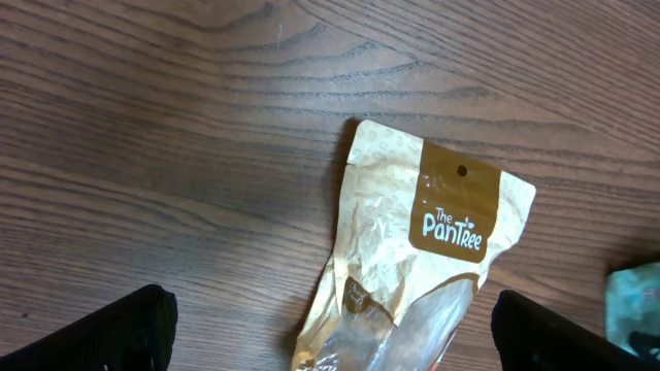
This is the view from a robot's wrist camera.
quick check: the crinkled tan pouch left or right of the tool tip Right.
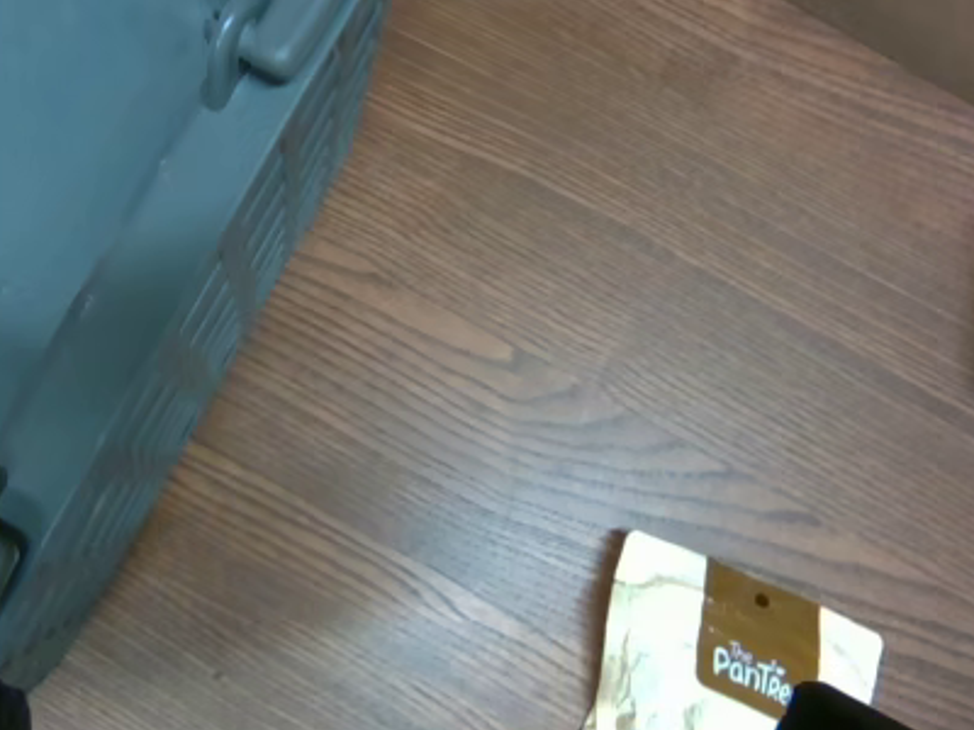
quick check: the crinkled tan pouch left or right of the tool tip Right.
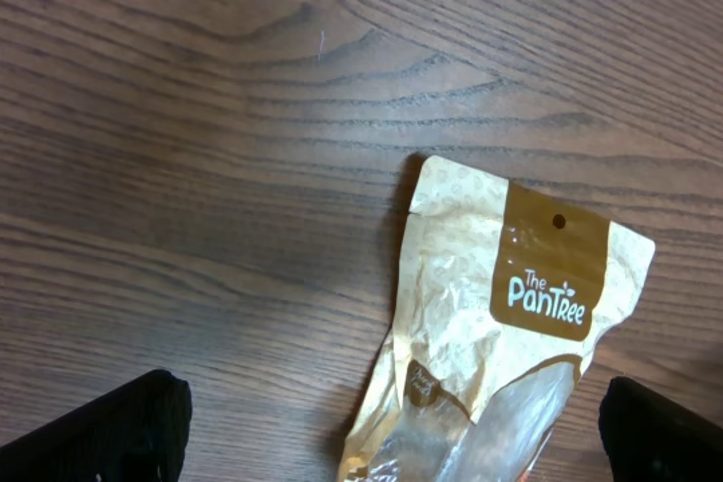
quick check: the snack bag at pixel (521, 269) left or right of the tool tip Right.
